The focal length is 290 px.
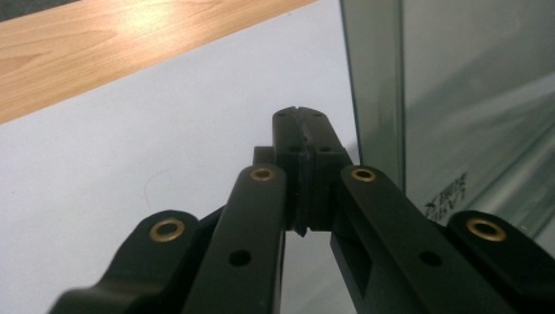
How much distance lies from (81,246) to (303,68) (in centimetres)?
15.6

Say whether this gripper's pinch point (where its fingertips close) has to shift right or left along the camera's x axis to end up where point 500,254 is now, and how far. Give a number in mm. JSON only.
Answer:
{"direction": "right", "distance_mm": 40}

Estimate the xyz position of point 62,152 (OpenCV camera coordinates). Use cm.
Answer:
(-10.9, -0.2, 14.3)

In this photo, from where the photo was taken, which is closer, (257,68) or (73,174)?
(73,174)

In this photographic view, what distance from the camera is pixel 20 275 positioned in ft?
0.391

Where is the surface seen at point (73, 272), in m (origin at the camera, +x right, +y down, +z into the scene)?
(-0.088, 0.050, 0.122)

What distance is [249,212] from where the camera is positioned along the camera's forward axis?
67mm

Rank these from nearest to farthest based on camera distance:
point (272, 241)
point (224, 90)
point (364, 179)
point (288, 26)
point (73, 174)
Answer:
point (272, 241), point (364, 179), point (73, 174), point (224, 90), point (288, 26)

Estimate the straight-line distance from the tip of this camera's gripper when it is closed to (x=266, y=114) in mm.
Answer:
65

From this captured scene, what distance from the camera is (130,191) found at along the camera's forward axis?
0.140 meters

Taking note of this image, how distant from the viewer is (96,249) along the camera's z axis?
0.127m

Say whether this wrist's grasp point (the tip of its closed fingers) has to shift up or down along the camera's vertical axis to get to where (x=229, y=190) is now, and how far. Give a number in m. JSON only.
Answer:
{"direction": "down", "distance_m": 0.022}

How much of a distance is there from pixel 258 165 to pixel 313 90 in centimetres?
10.6

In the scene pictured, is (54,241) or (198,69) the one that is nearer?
(54,241)

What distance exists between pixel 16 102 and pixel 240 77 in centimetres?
13.9

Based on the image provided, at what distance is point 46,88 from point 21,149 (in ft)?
0.200

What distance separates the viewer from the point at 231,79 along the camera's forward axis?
0.175 meters

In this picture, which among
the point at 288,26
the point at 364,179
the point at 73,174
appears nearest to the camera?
the point at 364,179

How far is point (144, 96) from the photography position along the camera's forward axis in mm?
162

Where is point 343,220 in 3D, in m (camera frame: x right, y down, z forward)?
(0.019, 0.019, 0.083)

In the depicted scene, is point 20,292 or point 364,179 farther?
point 20,292

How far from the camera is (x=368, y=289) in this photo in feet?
0.215

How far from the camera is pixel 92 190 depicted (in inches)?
5.41

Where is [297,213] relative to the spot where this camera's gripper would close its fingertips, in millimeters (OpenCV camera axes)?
(2, 23, -14)

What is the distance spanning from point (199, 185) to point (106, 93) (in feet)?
0.251

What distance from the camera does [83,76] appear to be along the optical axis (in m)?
0.187

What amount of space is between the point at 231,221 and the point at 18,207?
0.127 meters
